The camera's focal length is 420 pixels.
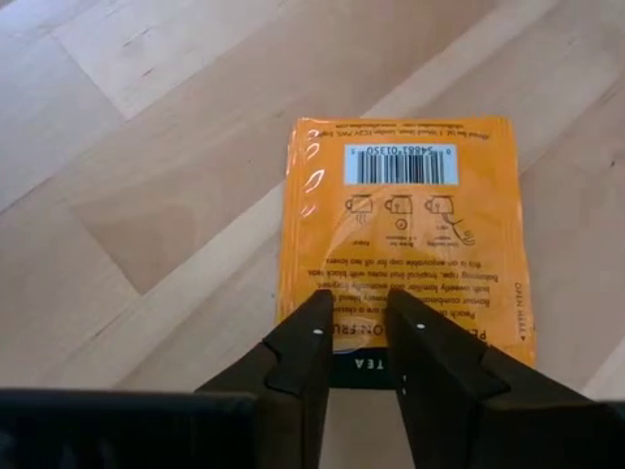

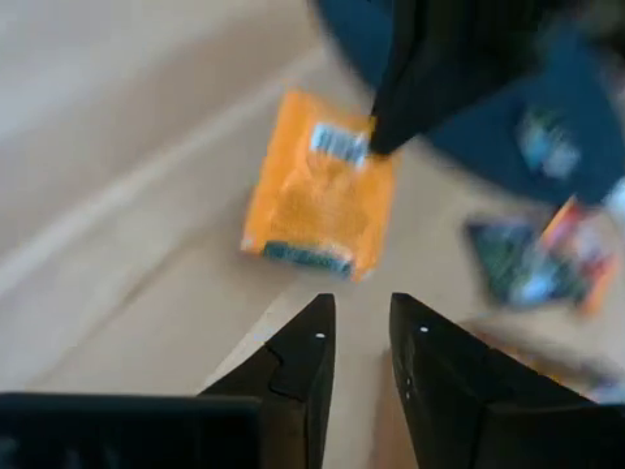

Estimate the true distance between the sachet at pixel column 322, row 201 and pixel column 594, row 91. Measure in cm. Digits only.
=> 42.8
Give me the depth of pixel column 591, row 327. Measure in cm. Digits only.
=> 29.6
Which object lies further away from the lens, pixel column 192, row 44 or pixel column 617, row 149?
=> pixel column 617, row 149
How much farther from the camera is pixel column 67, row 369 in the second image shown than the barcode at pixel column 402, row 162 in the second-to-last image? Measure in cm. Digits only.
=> 5.4
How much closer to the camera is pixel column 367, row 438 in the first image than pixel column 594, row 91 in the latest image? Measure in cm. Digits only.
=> 36.9
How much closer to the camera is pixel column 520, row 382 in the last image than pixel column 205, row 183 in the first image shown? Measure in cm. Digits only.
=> 4.1
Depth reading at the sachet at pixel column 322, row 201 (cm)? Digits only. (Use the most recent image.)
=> 19.1
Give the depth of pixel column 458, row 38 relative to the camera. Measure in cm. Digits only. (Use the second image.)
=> 16.7
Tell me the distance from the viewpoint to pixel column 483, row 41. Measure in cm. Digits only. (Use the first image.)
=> 11.4
